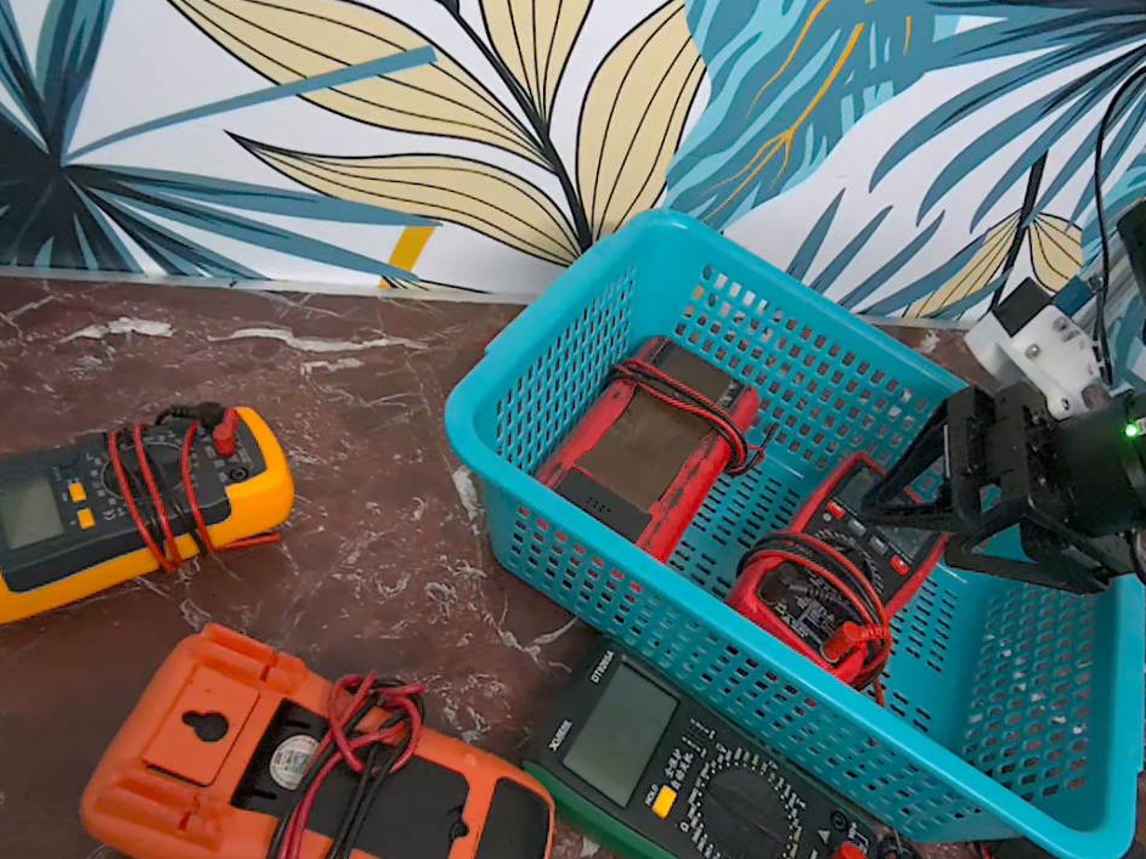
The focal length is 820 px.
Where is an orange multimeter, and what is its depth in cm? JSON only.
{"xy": [105, 509], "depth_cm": 36.7}
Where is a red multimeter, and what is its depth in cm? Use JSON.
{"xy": [825, 581], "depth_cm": 44.8}
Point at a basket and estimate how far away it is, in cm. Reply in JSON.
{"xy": [1004, 738], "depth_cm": 44.4}
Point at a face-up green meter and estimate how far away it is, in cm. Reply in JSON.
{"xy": [664, 783], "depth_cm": 38.8}
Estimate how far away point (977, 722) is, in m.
0.47
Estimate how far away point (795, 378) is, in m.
0.55
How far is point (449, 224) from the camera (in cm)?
57.5
